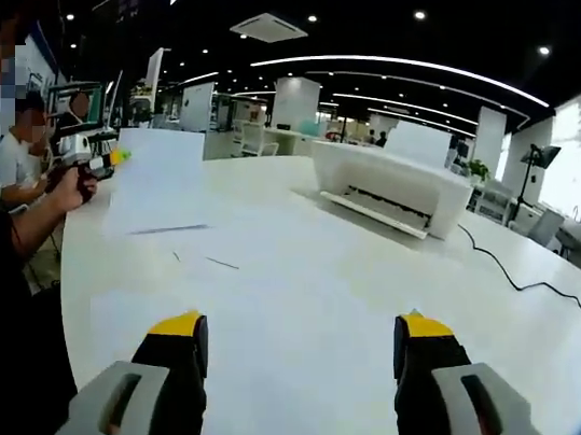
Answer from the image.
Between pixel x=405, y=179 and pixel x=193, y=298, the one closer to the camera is pixel x=193, y=298.
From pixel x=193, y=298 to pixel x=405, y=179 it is 457 millimeters.
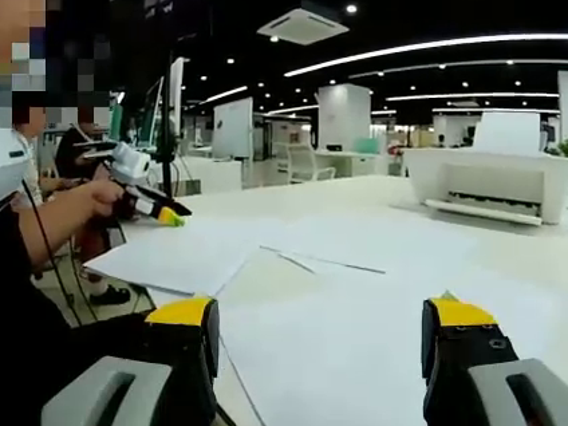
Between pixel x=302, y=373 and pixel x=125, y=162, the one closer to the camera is pixel x=302, y=373.
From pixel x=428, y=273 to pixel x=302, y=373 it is 210 millimeters.
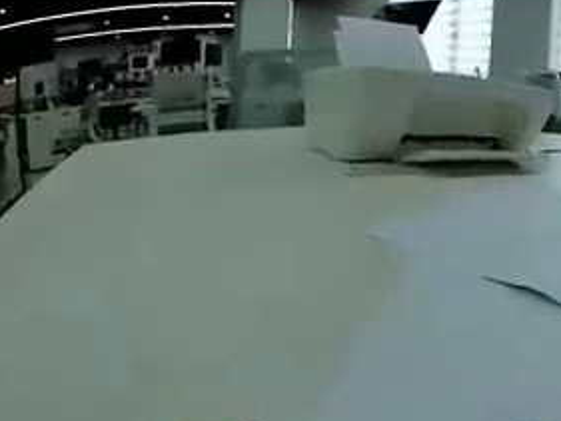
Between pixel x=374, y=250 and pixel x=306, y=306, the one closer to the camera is pixel x=306, y=306.
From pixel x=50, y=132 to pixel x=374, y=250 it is 5402 millimeters.
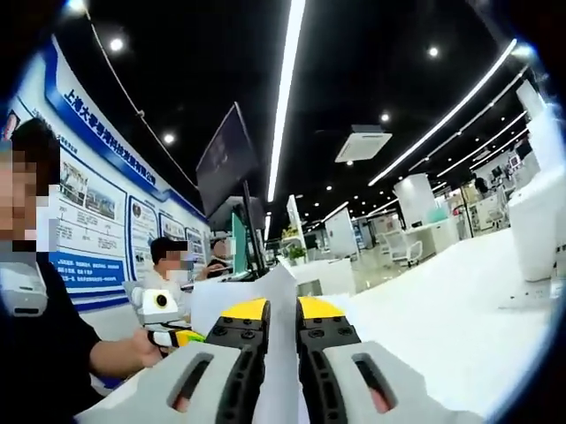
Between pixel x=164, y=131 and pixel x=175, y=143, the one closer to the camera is pixel x=164, y=131.
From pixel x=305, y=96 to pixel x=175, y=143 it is 2152 millimeters.
